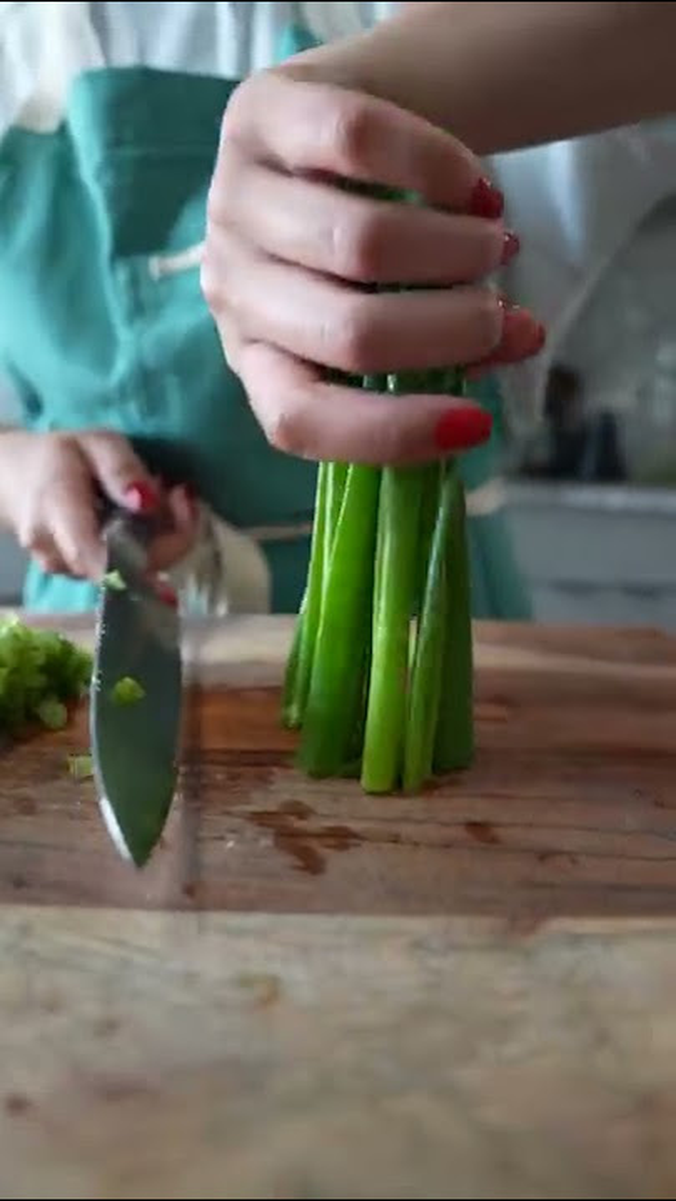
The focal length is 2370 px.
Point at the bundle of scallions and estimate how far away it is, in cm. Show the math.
Pixel: (388, 619)
Endpoints: (373, 789), (403, 374)
Apparent span = sqrt((403 - 373)^2 + (789 - 374)^2) = 416 px
Actual span: about 11.6 cm
Depth = focal length * actual span / apparent span = 2370 * 11.6 / 416 = 66.1 cm
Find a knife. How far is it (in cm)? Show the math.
Pixel: (134, 691)
Endpoints: (131, 514), (137, 864)
Apparent span = sqrt((137 - 131)^2 + (864 - 514)^2) = 350 px
Actual span: about 10.0 cm
Depth = focal length * actual span / apparent span = 2370 * 10.0 / 350 = 67.7 cm
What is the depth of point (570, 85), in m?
0.678
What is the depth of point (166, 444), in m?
0.889
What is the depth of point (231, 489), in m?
0.888
